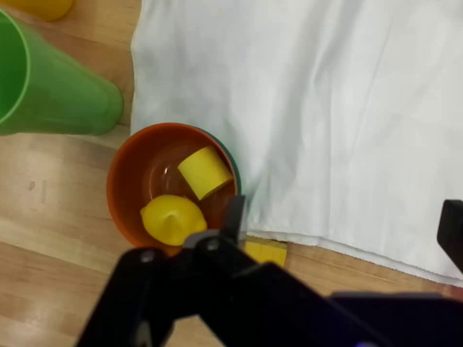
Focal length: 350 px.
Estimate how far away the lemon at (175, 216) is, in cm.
30.5
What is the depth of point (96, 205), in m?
0.380
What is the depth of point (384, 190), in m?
0.365
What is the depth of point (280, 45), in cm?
36.7
